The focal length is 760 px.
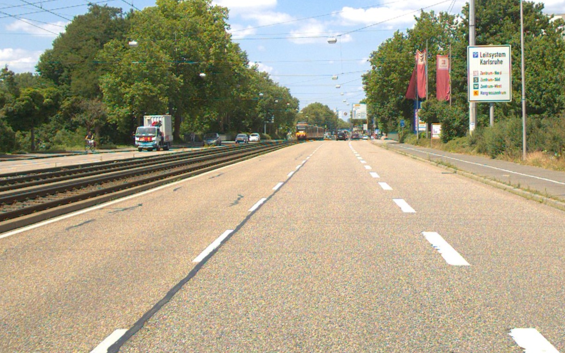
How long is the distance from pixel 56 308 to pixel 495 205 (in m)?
10.8

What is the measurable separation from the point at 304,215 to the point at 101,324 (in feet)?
25.8

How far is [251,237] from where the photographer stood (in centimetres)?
1074

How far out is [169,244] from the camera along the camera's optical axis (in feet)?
34.0

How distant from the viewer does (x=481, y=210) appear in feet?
47.5

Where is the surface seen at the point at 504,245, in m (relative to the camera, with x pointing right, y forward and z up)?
(2.94, 9.91, -0.88)

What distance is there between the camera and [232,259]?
9086 mm

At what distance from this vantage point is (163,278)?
7944 mm

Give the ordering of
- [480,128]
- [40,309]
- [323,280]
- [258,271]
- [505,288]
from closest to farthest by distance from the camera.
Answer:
[40,309], [505,288], [323,280], [258,271], [480,128]

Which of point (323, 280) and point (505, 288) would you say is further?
point (323, 280)

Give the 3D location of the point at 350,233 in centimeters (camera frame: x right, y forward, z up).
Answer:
(100, 1123, -80)

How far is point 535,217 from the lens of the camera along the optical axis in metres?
13.4

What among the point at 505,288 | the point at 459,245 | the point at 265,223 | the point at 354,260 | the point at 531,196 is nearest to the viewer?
the point at 505,288

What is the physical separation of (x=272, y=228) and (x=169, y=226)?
1.65m

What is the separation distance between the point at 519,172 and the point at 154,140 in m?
51.4

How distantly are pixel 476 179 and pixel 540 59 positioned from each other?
3230 cm

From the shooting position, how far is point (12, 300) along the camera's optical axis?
699cm

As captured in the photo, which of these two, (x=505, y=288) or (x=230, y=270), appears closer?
(x=505, y=288)

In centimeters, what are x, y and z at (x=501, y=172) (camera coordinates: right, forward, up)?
(718, 2448, 12)

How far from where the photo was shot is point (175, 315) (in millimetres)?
6363

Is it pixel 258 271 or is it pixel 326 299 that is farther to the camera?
pixel 258 271

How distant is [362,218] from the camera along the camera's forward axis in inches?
517

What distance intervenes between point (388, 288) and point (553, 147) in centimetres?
2365
